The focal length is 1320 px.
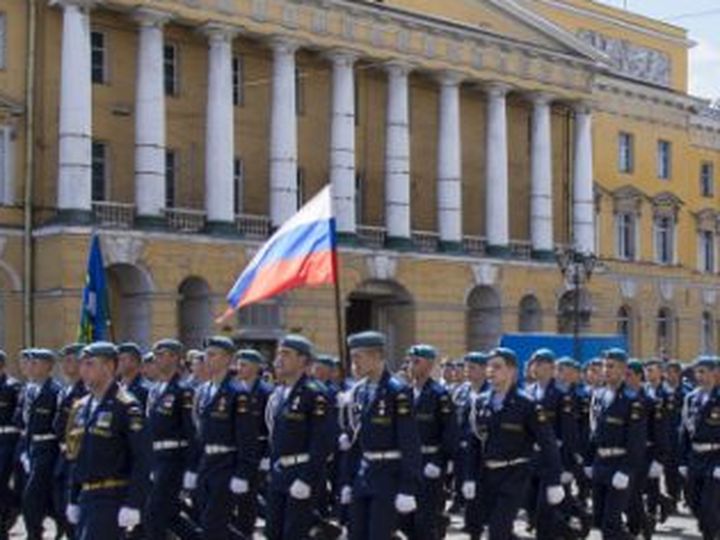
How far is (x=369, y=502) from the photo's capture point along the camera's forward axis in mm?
9644

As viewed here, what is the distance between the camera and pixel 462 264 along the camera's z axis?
146 ft

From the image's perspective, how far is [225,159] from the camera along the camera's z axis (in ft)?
128

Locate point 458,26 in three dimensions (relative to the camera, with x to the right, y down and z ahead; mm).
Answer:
(3314, -8219, 44324)

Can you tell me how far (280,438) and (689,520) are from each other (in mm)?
7531

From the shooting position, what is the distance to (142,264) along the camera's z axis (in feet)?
121

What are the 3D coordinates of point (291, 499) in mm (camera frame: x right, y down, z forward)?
(-505, 1707, 9891)

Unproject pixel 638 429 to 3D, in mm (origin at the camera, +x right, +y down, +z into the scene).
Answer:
(2495, 1425, 11657)

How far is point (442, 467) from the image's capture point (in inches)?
466

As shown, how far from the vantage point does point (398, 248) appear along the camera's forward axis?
42831mm

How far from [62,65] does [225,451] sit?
27360 millimetres

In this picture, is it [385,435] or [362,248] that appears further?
[362,248]

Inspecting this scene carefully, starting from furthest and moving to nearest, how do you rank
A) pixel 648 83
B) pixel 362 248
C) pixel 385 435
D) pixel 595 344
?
pixel 648 83, pixel 362 248, pixel 595 344, pixel 385 435

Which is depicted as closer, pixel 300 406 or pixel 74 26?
pixel 300 406

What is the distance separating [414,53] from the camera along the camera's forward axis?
43397 millimetres

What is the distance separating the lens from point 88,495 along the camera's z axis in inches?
348

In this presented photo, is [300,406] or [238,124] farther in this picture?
[238,124]

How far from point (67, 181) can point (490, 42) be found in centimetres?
1663

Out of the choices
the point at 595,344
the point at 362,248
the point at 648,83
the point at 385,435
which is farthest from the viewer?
the point at 648,83

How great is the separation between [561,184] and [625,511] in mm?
38782

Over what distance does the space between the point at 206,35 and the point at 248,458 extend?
29.7m

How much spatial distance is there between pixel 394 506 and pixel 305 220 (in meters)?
6.98

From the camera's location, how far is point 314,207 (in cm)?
1583
